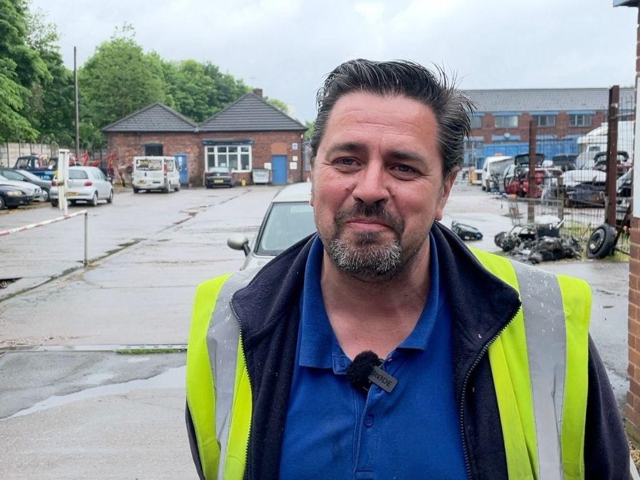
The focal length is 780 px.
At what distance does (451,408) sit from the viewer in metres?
1.73

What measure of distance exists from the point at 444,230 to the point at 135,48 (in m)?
70.0

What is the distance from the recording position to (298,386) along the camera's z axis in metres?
1.82

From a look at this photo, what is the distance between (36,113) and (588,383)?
53496mm

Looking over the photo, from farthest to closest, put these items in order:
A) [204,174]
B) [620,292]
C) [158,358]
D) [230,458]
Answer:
1. [204,174]
2. [620,292]
3. [158,358]
4. [230,458]

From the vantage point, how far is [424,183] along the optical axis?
6.33 ft

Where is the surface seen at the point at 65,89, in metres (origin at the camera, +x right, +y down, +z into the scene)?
(-19.12, -11.30, 57.79)

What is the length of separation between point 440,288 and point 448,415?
1.15 feet

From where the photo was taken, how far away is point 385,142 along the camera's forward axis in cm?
190

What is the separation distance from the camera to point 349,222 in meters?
1.89

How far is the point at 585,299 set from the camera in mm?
1821

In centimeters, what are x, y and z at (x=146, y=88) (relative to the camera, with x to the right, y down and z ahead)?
(-1494, -1302, 6638)

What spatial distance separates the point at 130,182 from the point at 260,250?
45.8 m

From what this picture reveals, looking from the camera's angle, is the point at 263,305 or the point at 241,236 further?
the point at 241,236

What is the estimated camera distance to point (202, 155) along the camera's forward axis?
5376cm

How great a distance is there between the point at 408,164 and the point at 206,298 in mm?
611

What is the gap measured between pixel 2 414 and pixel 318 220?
4902 mm

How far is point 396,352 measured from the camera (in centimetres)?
182

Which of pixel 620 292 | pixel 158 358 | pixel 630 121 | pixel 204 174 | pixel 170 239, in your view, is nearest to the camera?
pixel 158 358

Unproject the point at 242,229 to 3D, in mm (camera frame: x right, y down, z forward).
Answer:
(-2073, -282, 20707)

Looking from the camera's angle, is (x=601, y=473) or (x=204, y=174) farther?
(x=204, y=174)

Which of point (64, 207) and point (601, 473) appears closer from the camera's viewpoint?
point (601, 473)

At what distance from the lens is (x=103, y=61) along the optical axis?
221 ft
